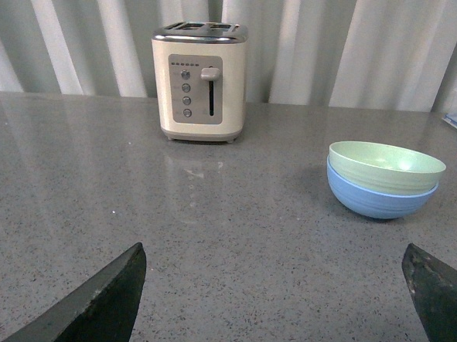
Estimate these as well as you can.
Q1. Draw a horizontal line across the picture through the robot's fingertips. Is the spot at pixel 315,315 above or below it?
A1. below

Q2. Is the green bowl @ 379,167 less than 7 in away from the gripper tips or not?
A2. no

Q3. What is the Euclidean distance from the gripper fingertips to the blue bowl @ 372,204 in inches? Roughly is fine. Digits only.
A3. 11

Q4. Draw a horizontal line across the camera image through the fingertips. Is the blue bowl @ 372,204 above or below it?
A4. above

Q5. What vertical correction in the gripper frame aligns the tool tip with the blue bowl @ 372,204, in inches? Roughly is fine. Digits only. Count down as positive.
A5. 5

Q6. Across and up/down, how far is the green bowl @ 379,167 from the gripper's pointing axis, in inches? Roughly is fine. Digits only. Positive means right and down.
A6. (5, 3)

